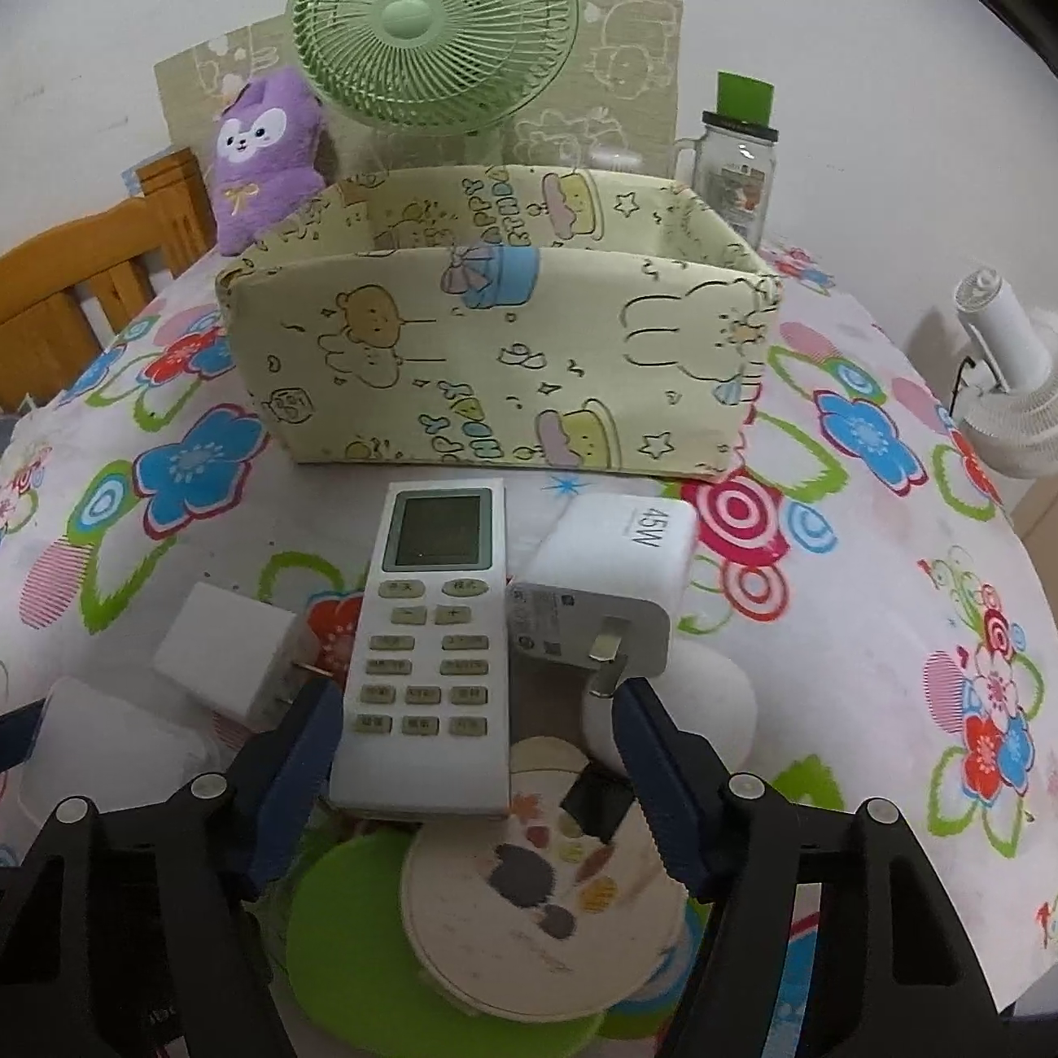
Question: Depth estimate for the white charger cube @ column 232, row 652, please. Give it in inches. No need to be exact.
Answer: 6

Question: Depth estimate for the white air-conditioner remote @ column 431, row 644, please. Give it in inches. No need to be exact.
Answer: 5

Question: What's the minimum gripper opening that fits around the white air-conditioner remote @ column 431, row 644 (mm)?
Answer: 42

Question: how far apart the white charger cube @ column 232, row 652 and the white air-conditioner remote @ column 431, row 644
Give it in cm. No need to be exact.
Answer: 6

